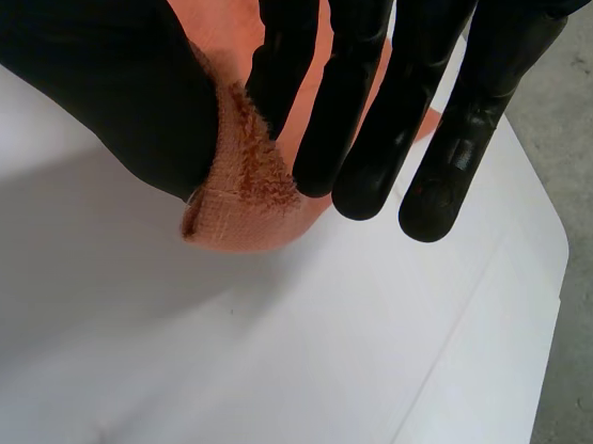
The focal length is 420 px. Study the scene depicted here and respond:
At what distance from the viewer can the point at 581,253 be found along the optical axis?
641 millimetres

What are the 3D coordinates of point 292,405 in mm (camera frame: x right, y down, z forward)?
(-2, 93, 211)

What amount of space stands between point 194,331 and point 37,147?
0.333 feet

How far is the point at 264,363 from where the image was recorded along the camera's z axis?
208mm

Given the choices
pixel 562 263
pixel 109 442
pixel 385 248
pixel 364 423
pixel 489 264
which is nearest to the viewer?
pixel 109 442

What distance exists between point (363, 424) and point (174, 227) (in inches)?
6.02

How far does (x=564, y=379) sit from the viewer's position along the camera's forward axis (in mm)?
743

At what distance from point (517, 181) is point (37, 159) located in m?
0.56

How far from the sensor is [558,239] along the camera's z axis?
594mm

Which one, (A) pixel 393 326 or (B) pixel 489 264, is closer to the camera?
(A) pixel 393 326

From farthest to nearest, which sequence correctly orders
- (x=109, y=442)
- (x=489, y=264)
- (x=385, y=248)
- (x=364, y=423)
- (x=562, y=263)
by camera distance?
(x=562, y=263)
(x=489, y=264)
(x=385, y=248)
(x=364, y=423)
(x=109, y=442)

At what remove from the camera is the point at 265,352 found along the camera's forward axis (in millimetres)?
211

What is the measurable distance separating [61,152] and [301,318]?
14.3 cm

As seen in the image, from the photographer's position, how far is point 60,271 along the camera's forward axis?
16.2 cm

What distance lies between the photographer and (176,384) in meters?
0.18

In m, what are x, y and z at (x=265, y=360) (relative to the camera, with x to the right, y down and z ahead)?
(-0.016, 0.069, 0.209)

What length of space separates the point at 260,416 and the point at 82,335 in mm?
89

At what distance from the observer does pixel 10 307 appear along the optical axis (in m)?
0.15

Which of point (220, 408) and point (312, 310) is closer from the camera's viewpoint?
point (220, 408)

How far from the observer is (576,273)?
0.66 meters

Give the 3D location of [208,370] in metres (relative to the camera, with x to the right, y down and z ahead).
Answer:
(-0.039, 0.067, 0.188)

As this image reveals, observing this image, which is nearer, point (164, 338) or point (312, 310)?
point (164, 338)

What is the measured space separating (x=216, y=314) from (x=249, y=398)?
0.140 ft
